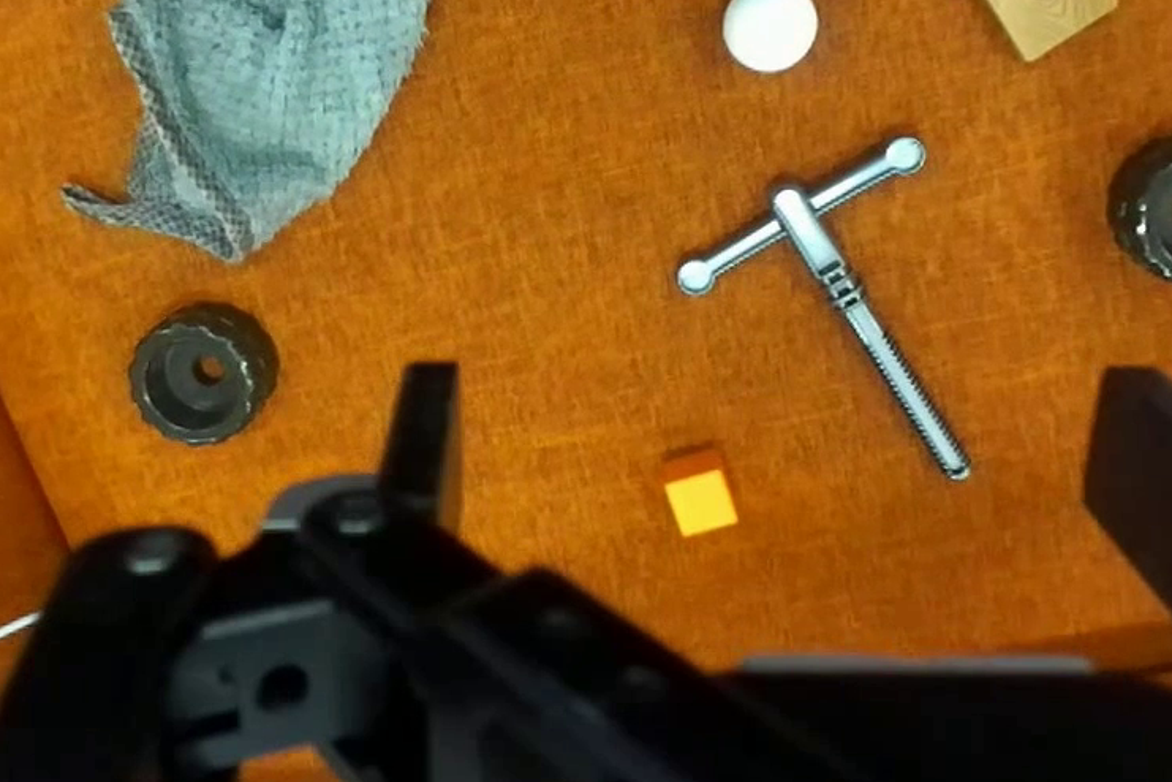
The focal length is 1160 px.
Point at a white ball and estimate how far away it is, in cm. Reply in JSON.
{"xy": [771, 24], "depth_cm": 43.5}
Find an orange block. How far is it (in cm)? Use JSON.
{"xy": [699, 494], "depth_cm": 49.6}
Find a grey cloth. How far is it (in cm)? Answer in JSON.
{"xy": [280, 5], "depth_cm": 46.5}
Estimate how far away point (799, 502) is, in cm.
51.3
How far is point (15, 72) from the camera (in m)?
0.511
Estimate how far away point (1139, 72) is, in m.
0.446
